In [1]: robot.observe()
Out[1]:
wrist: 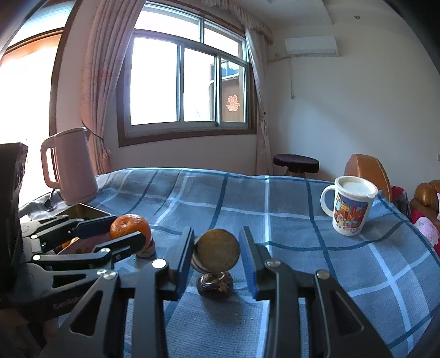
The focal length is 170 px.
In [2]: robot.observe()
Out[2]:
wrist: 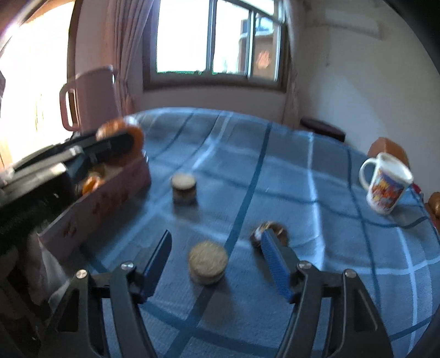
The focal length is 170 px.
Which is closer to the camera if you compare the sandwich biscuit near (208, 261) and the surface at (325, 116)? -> Pretty sure it's the sandwich biscuit near (208, 261).
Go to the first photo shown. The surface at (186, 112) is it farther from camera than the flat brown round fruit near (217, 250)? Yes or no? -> yes
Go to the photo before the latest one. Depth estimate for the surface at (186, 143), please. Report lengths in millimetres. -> Close to 1545 mm.
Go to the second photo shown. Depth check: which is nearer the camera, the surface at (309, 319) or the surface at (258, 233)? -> The nearer one is the surface at (309, 319).
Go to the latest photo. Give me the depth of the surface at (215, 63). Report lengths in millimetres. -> 1256 mm, roughly.
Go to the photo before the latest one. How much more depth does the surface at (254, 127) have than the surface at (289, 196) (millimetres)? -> by 1936 mm
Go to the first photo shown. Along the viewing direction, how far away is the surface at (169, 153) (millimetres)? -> About 1437 mm from the camera.
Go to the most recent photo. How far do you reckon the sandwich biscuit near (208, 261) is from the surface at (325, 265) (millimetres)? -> I get 128 mm.
